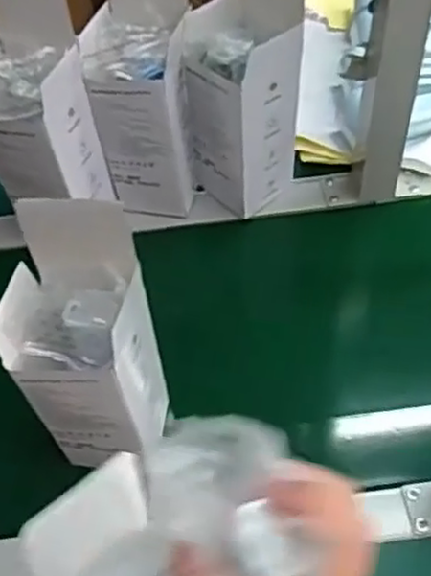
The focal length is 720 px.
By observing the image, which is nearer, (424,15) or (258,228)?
(424,15)

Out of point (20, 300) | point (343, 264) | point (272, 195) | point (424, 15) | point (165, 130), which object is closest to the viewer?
point (20, 300)

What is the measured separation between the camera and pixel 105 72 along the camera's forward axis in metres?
0.64

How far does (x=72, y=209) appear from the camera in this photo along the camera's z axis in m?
0.45

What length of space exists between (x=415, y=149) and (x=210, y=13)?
27.1 cm

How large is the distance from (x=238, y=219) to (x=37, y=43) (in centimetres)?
25.3

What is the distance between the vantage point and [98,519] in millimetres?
327

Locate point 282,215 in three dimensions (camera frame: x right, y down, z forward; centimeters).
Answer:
(7.0, -7.6, 75.9)

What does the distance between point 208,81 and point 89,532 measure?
0.44 metres

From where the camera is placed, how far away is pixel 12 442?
3.469ft

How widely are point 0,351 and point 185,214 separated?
312 millimetres

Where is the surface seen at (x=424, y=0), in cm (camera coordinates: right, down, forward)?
(16.2, -22.2, 57.3)

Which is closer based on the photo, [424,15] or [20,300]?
[20,300]

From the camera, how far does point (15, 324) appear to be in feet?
1.54

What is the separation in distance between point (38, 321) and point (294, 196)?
362 millimetres

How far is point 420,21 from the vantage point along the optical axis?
585 mm

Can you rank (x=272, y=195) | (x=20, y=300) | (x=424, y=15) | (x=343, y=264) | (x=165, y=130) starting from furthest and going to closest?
(x=343, y=264), (x=272, y=195), (x=165, y=130), (x=424, y=15), (x=20, y=300)

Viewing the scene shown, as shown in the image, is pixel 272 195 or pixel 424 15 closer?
pixel 424 15

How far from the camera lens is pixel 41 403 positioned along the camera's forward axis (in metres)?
0.50

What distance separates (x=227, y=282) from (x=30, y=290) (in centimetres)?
39.3

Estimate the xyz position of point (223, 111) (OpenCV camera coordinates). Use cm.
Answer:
(0.7, -15.6, 64.8)

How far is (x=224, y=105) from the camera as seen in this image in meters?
0.64

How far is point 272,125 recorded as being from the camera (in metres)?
0.68
